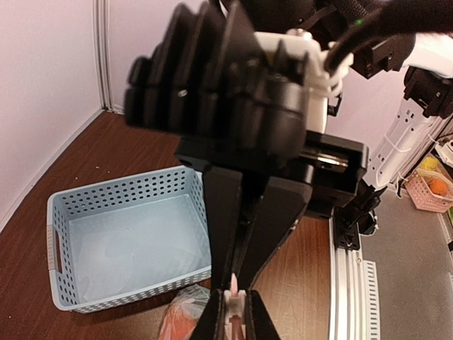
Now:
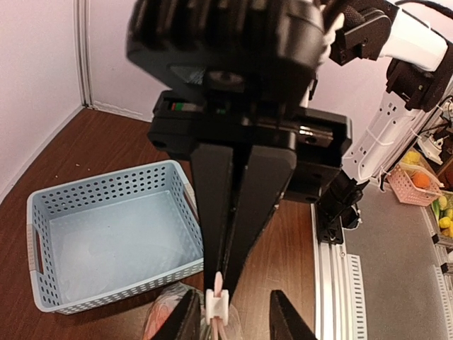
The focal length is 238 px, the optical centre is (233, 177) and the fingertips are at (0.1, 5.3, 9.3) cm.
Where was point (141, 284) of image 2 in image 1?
[160, 286]
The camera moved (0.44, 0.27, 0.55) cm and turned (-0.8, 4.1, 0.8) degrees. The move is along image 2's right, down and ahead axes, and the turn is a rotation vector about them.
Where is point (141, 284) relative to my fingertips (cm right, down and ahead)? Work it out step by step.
In image 1: (160, 286)
Lens distortion: too large to triangulate
Depth ≈ 28.8 cm
Right of the camera ≈ -12.5 cm
Down from the camera ≈ 14.6 cm
From the fingertips = (right, down, depth) − fingertips = (-12.5, 14.6, 28.8) − (0.1, 5.3, 9.3) = (-12.6, 9.3, 19.5) cm
If I closed now, would that point be between the fingertips? no
